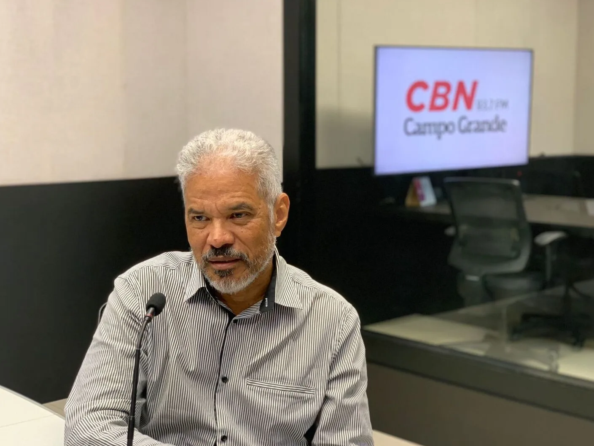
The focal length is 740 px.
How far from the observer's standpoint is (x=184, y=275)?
1.72 metres

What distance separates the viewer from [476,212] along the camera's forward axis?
327cm

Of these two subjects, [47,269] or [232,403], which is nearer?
[232,403]

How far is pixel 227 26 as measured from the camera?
3.77m

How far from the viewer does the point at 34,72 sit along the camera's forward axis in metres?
3.27

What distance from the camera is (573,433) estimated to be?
9.11ft

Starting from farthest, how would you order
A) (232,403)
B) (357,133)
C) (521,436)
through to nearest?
(357,133)
(521,436)
(232,403)

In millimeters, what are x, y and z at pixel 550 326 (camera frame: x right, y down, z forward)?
(1009, 412, 2961)

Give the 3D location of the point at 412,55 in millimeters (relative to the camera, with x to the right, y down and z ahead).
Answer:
(510, -742, 3301)

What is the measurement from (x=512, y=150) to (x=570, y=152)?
1.01ft

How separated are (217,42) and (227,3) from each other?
20cm

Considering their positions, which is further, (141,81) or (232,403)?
(141,81)

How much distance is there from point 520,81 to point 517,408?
1.29 meters

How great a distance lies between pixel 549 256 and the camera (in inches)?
117

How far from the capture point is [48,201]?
324cm

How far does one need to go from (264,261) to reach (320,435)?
393mm

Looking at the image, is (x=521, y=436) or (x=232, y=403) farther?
(x=521, y=436)

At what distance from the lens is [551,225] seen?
2.93 m

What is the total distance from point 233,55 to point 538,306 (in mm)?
1912

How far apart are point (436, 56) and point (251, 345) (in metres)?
2.01

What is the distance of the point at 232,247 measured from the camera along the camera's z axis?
5.21 feet

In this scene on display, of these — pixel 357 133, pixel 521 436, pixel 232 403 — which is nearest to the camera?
pixel 232 403

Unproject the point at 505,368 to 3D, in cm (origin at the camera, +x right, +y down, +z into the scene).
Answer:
(85, 59, 304)
